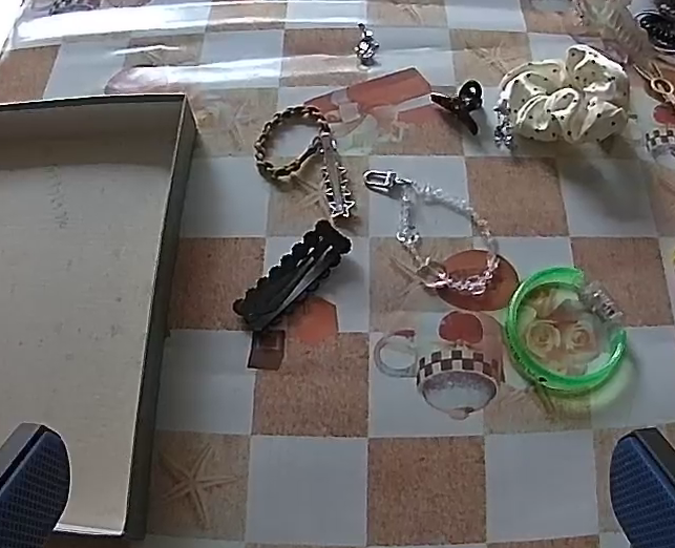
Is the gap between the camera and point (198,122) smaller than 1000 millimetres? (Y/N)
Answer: Y
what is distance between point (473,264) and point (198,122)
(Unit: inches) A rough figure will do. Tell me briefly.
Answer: The Euclidean distance from point (473,264) to point (198,122) measures 9 inches.
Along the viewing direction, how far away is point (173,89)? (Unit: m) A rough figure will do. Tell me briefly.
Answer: In this image, the depth of point (173,89) is roughly 0.48 metres.
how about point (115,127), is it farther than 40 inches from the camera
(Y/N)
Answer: N
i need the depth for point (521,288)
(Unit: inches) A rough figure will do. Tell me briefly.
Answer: From the lens, point (521,288) is about 15 inches away.
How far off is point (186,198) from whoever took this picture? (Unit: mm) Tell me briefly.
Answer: From the lens, point (186,198) is about 431 millimetres away.
